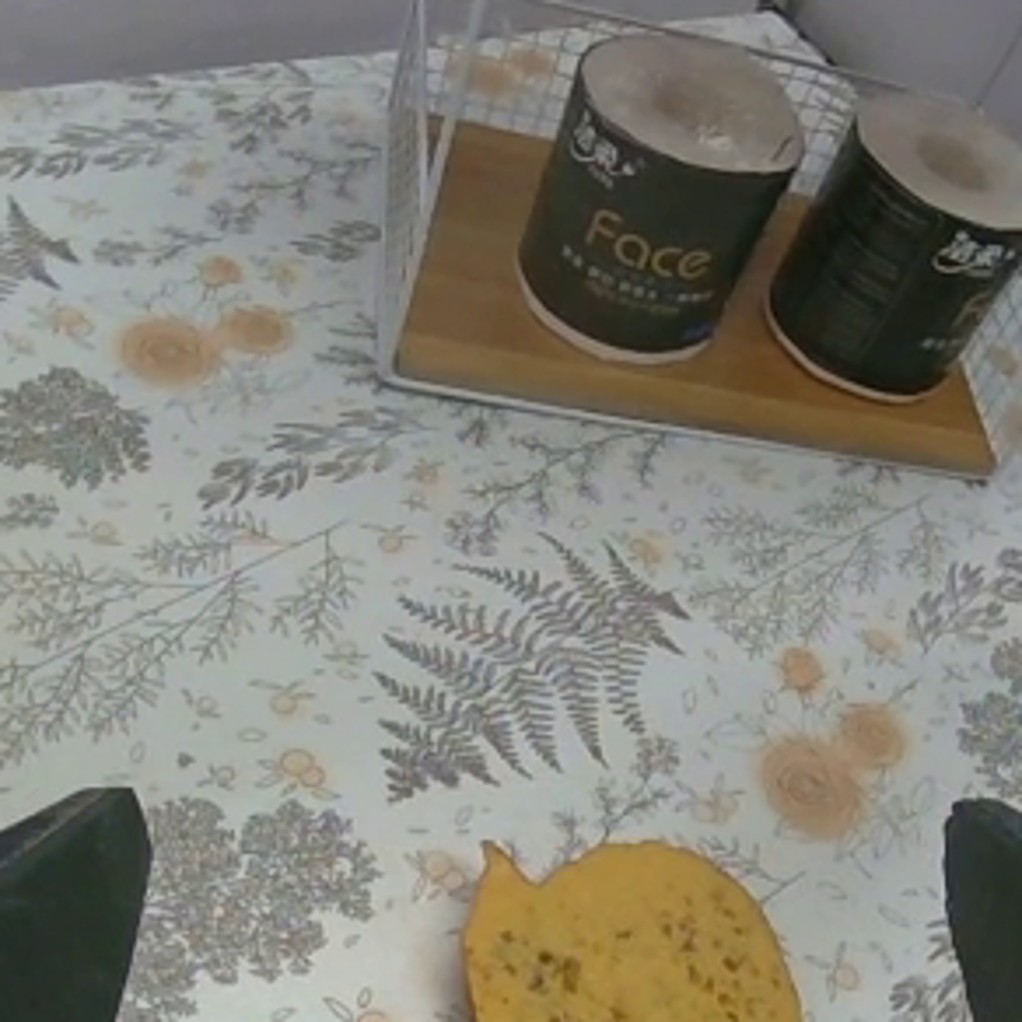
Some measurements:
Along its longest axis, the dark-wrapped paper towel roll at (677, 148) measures 14.0 centimetres.
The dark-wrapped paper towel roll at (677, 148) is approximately 9.2 centimetres in width.
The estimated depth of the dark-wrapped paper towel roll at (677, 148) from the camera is 54.3 centimetres.
